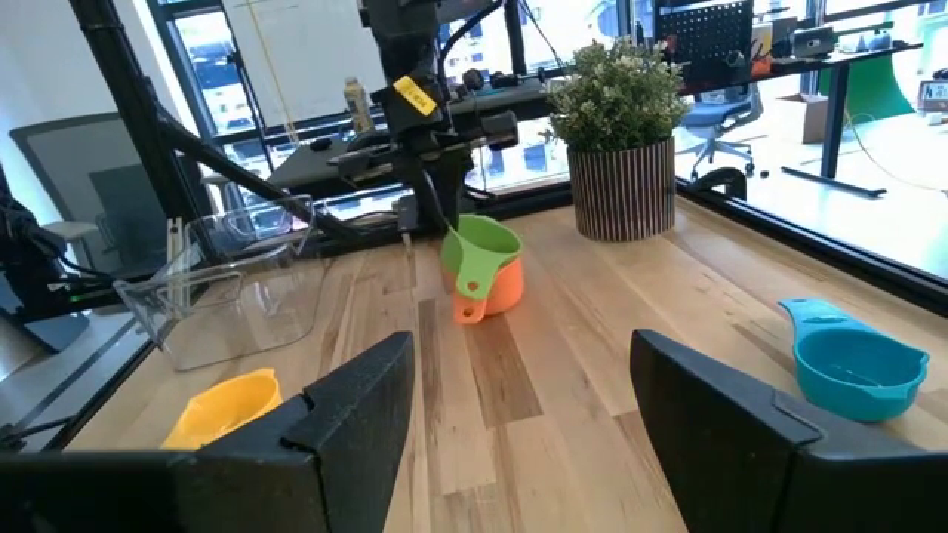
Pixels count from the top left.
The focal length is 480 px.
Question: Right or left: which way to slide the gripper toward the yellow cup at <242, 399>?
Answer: left

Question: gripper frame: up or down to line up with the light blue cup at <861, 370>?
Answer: down

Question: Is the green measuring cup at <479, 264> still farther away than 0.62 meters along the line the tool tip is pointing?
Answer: No.

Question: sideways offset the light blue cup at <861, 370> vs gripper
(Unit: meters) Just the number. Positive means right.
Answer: 0.237

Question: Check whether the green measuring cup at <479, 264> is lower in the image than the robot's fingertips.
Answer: No.

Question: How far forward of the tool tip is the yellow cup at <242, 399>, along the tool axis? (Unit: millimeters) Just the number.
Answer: 226

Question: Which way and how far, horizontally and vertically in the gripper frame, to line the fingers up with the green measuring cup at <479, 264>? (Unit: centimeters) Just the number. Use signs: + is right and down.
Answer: -1.5, 9.4

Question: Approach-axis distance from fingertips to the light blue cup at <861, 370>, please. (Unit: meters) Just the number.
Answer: 0.173

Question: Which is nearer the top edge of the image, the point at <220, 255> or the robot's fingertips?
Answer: The point at <220, 255>.

